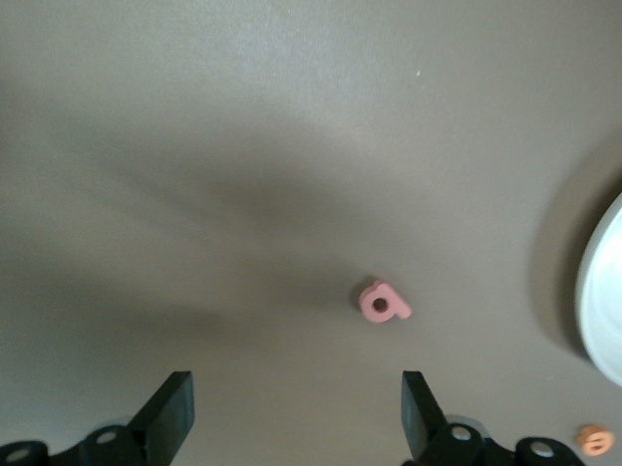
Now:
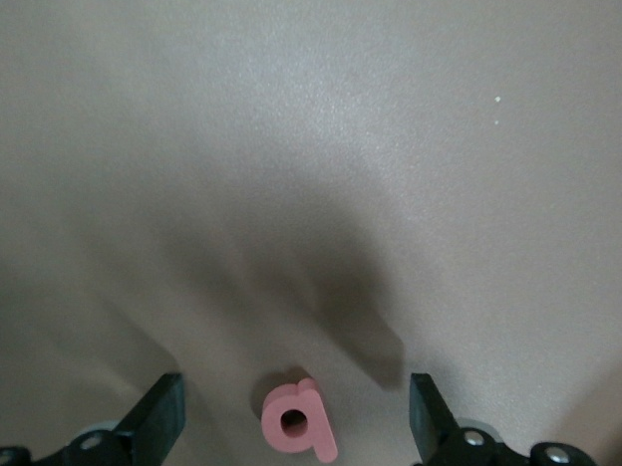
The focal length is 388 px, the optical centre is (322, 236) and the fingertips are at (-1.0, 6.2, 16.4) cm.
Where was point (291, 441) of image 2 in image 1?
[383, 315]
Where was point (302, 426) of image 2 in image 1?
[386, 305]
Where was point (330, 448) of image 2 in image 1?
[405, 310]
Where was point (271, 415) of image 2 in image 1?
[366, 307]
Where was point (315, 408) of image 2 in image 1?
[388, 292]
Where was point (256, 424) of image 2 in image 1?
[358, 315]
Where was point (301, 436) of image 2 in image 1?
[387, 310]
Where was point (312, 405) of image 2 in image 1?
[386, 292]
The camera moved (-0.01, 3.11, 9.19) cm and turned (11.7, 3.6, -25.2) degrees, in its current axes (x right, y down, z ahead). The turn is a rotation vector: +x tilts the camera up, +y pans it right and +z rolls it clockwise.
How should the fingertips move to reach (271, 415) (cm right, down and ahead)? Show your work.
Same point in image 1: (366, 307)
Lens distortion: small
Corrected for the turn = (366, 307) rotated by (-11.7, -3.6, 25.2) degrees = (290, 398)
Parallax in x = 290 - 271 = 19 px
Pixels from centre = 290 - 322 = -32 px
Depth = (focal length · move right - pixels from centre · move ahead) / parallax = (388 · (-0.01) - (-32) · 9.19) / 19 = (-3.88 - (-294.08)) / 19 = 290.2 / 19 = 15.3 cm
Right of the camera = (x - centre x) · depth / focal length = (271 - 322) · 15.3 / 388 = -2.0 cm
Down from the camera = (y - centre y) · depth / focal length = (415 - 236) · 15.3 / 388 = 7.1 cm
From the fingertips = (right, down, depth) - fingertips = (-2.0, 7.1, 15.3) - (-1.0, 6.2, 16.4) = (-1.0, 0.9, -1.1) cm
Between the fingers? yes
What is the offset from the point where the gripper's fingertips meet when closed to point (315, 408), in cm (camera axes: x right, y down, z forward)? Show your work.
Same point in image 1: (388, 292)
Lens distortion: small
Corrected for the turn = (388, 292) rotated by (-11.7, -3.6, 25.2) degrees = (318, 393)
Parallax in y = 393 - 408 = -15 px
Pixels from centre = 393 - 236 = 157 px
Depth = (focal length · move down - pixels from centre · move ahead) / parallax = (388 · 3.11 - 157 · 9.19) / (-15) = (1206.68 - 1442.83) / (-15) = -236.15 / (-15) = 15.7 cm
Right of the camera = (x - centre x) · depth / focal length = (315 - 322) · 15.7 / 388 = -0.3 cm
Down from the camera = (y - centre y) · depth / focal length = (408 - 236) · 15.7 / 388 = 7.0 cm
From the fingertips = (right, down, depth) - fingertips = (-0.3, 7.0, 15.7) - (-1.0, 6.2, 16.4) = (0.7, 0.8, -0.7) cm
Between the fingers? yes
